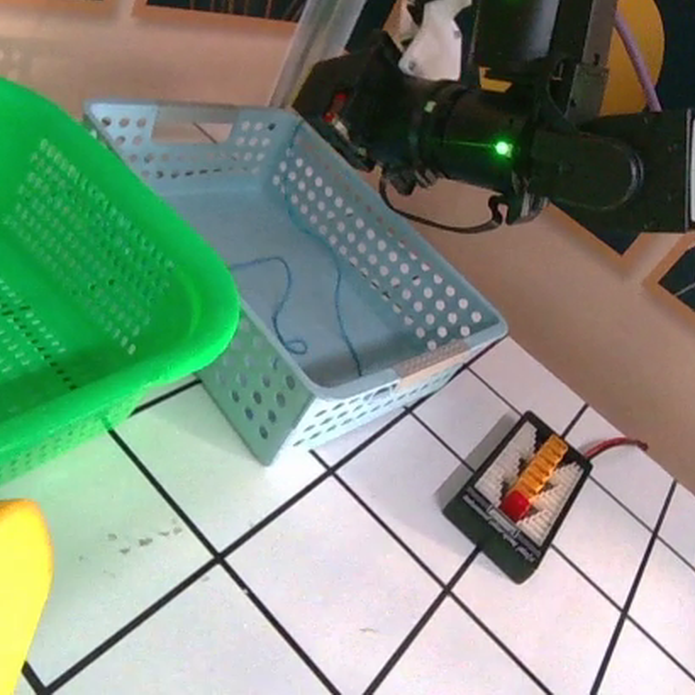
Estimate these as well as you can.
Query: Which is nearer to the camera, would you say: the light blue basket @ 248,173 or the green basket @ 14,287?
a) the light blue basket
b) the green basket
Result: b
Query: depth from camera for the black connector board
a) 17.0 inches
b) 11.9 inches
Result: a
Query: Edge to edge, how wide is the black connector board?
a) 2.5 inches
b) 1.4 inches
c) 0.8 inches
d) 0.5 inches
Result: a
